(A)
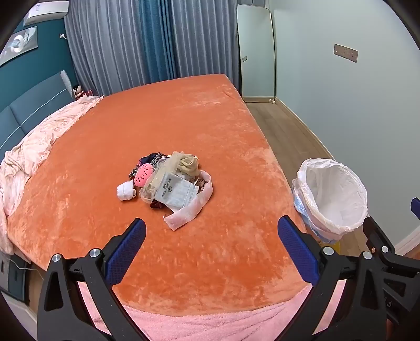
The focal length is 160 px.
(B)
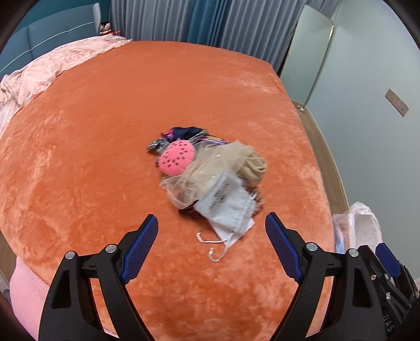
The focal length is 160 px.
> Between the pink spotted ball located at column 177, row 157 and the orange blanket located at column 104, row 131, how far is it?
roughly 25.1cm
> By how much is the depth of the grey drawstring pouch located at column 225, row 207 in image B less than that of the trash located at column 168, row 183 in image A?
13.3cm
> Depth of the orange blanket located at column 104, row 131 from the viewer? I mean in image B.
roughly 35.6cm
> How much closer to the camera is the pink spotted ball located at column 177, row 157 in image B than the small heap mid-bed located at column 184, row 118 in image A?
47.4cm
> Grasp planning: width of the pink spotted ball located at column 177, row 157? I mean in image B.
roughly 7.5cm
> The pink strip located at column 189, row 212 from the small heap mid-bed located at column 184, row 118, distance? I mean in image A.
roughly 53.0cm
